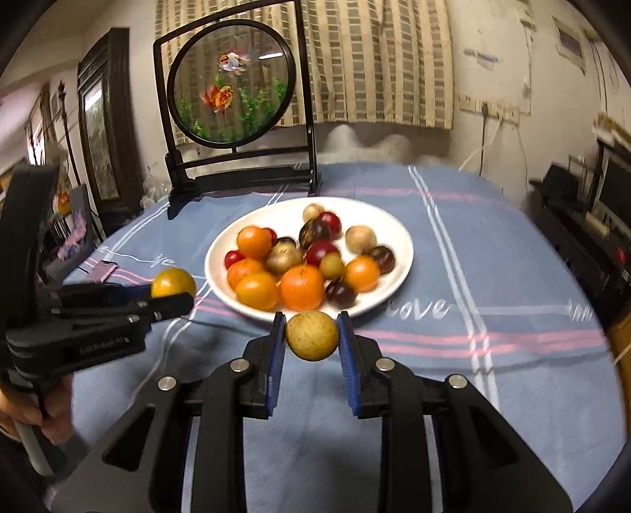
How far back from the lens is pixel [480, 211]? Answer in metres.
I'd estimate 0.356 metres.
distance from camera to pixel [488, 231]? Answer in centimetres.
The depth is 30.8 centimetres.
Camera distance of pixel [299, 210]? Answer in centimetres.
That's 39.0 centimetres.
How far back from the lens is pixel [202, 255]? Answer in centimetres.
34.7 centimetres from the camera.
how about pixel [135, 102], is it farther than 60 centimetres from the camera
yes
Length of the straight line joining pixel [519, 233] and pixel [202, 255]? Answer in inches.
Just about 20.6 inches.
